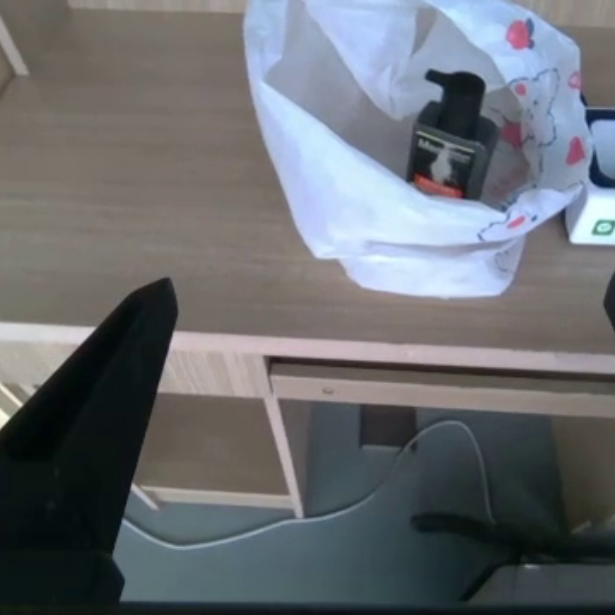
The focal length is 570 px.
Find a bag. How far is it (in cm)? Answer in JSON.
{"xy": [342, 57], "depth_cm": 53.5}
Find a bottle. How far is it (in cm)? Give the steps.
Location: (456, 135)
Edges: (416, 125), (494, 143)
Apparent size = sqrt((494 - 416)^2 + (143 - 125)^2) = 80 px
True size: about 6.1 cm
Depth = focal length * true size / apparent size = 570 * 6.1 / 80 = 43.5 cm
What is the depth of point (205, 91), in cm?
62.0
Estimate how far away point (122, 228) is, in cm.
51.0
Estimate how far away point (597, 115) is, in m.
0.498
